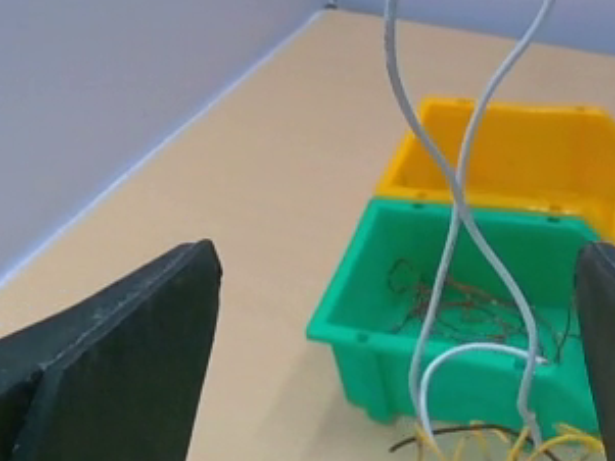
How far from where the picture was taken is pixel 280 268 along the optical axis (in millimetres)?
616

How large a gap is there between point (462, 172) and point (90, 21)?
12.99 inches

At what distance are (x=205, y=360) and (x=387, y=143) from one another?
1.881 feet

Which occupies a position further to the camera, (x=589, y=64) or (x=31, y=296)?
(x=589, y=64)

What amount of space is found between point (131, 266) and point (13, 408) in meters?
0.579

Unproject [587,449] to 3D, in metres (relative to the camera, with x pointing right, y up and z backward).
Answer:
(0.160, -0.126, -0.450)

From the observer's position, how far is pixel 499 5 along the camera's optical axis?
81.9cm

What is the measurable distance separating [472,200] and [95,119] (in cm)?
35.7

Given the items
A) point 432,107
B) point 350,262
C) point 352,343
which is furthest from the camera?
point 432,107

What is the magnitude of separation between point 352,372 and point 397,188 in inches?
5.08

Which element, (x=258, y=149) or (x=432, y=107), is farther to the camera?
(x=258, y=149)

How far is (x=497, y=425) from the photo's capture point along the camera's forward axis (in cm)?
46.6

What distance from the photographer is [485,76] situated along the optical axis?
2.470 ft

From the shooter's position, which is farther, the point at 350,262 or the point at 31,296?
the point at 31,296

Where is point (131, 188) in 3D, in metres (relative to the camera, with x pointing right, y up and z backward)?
(-0.152, 0.038, -0.730)

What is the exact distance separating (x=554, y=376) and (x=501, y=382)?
1.28 inches

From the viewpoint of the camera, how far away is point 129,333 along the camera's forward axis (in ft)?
0.371

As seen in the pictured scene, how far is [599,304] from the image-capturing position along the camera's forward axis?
0.432ft

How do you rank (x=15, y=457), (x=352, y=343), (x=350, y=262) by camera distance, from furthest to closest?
(x=350, y=262) > (x=352, y=343) > (x=15, y=457)

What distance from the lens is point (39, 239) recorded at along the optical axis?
0.697 metres

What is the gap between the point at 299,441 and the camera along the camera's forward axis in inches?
19.77

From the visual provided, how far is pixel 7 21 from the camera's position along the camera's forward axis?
617 mm

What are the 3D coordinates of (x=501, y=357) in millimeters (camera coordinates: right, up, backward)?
(102, -67, -416)
